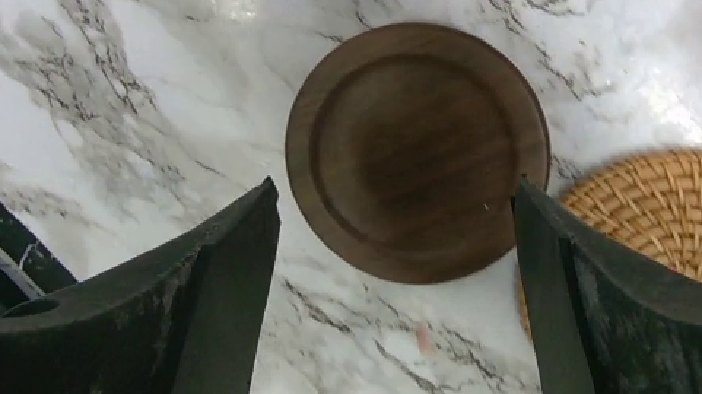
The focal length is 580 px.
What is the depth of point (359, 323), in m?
0.213
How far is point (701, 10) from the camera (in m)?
0.179
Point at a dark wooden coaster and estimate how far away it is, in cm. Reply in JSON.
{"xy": [416, 124], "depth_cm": 19.2}
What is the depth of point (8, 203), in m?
0.225
